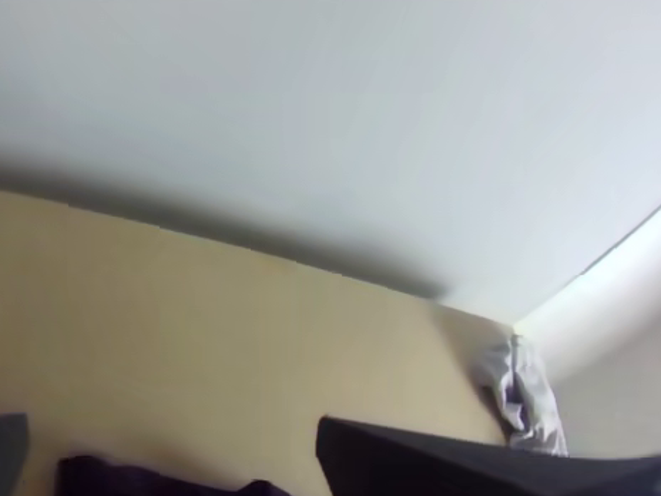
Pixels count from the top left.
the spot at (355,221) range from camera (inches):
30.6
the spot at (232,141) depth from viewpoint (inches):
23.3
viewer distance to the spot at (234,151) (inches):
23.9
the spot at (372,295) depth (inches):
27.4
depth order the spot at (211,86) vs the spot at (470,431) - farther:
spot at (470,431)
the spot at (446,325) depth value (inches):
31.2
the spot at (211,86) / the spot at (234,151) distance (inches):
4.1
